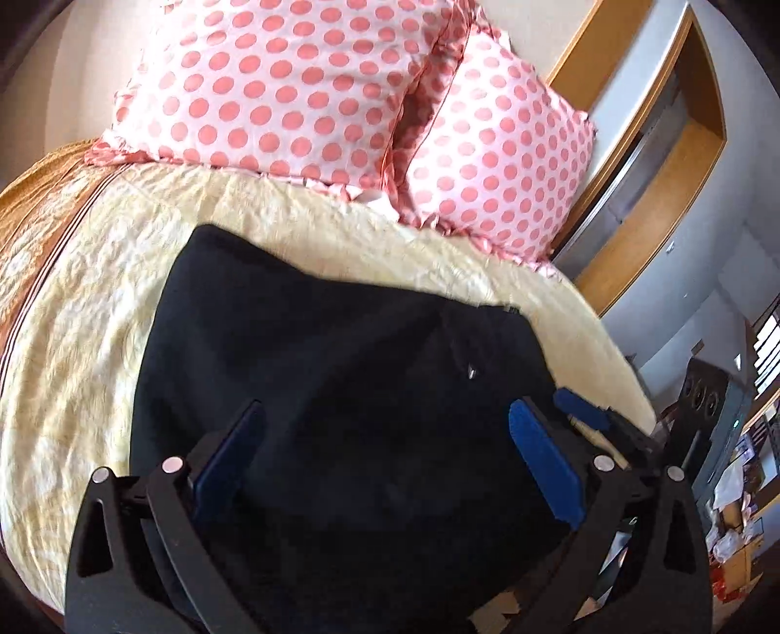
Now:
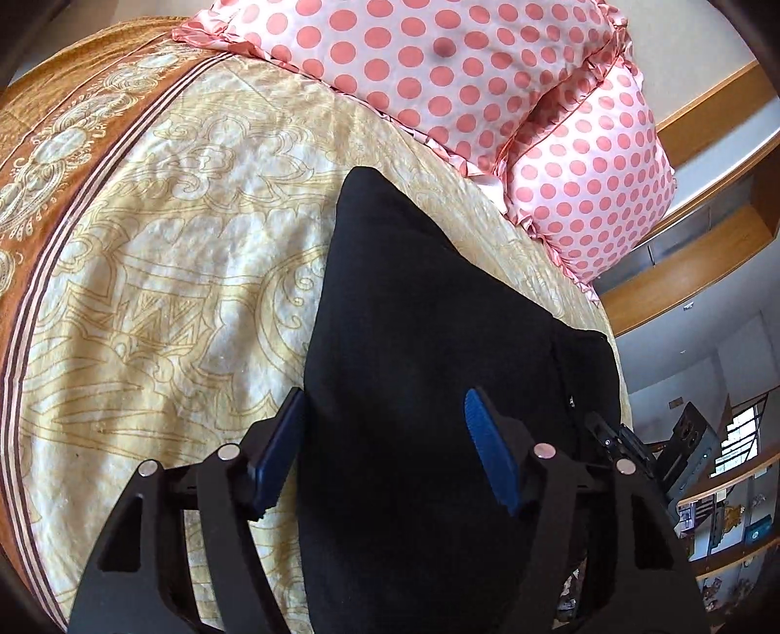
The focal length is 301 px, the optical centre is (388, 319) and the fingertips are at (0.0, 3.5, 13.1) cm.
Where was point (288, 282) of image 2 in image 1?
[145, 323]
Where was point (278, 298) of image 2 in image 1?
[136, 335]
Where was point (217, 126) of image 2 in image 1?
[111, 228]
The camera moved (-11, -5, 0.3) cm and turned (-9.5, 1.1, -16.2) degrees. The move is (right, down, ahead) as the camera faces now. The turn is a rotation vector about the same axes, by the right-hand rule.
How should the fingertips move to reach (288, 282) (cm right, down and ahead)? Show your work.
Same point in image 1: (145, 323)
Lens distortion: too large to triangulate
Estimated depth ≈ 14.2 cm
Right of the camera ≈ -5.0 cm
Down from the camera ≈ -1.8 cm
Offset = (right, down, depth) − fingertips = (-5.0, -1.8, 14.2) − (0.0, 3.5, 13.1) = (-5.0, -5.3, 1.1) cm
Between the fingers? no
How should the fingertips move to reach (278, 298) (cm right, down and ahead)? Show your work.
Same point in image 1: (136, 335)
Lens distortion: too large to triangulate
Estimated depth ≈ 13.5 cm
Right of the camera ≈ -5.2 cm
Down from the camera ≈ -1.0 cm
Offset = (right, down, depth) − fingertips = (-5.2, -1.0, 13.5) − (0.0, 3.5, 13.1) = (-5.2, -4.5, 0.4) cm
Between the fingers? no
